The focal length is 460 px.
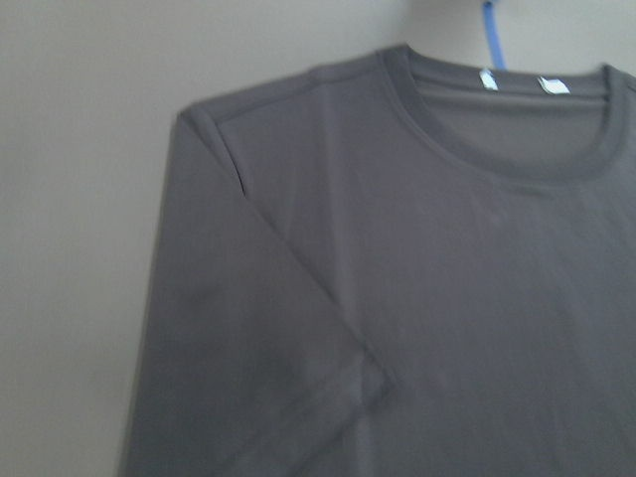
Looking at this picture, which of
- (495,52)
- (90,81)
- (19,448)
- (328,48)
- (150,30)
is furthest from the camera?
(495,52)

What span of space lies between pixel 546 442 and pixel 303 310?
149mm

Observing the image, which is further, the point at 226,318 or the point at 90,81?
the point at 90,81

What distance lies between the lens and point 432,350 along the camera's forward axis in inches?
10.10

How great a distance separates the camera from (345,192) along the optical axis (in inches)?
11.21

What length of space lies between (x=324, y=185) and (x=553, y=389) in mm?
176

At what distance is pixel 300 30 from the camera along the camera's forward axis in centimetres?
32.8

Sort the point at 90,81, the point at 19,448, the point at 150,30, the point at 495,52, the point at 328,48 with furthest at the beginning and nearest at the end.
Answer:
1. the point at 495,52
2. the point at 328,48
3. the point at 150,30
4. the point at 90,81
5. the point at 19,448

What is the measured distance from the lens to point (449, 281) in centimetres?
27.4

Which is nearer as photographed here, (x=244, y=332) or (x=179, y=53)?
(x=244, y=332)

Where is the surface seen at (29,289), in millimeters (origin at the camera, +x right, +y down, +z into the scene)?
(-145, 24, 231)

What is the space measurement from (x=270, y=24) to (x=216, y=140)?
0.105 metres

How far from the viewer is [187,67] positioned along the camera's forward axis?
298 mm

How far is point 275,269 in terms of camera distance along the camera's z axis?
258 mm

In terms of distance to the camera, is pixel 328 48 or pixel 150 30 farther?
pixel 328 48

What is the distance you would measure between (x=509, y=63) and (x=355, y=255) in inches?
8.20

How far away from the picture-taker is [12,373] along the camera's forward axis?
0.707 ft

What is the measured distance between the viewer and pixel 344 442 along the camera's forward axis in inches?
9.14

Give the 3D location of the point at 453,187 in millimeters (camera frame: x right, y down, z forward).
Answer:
(88, -35, 301)

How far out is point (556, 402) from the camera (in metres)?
0.258

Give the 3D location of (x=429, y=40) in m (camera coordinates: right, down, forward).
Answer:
(0.083, -0.151, 0.347)

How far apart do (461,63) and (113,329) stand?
29.6cm

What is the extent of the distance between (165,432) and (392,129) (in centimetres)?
22.4
